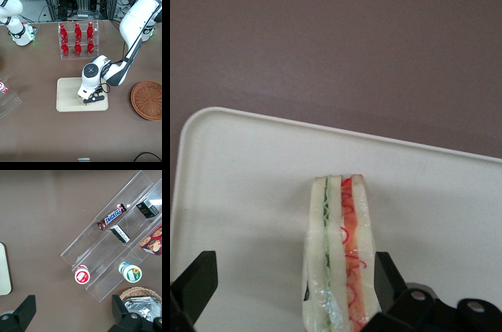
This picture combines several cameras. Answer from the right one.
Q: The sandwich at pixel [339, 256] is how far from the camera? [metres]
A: 0.190
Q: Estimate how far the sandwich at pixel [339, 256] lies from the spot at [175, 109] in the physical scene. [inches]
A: 8.0
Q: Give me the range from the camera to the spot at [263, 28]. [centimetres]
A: 24.4
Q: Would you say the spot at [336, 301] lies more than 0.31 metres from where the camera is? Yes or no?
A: no
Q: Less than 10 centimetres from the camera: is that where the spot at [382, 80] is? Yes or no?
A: no
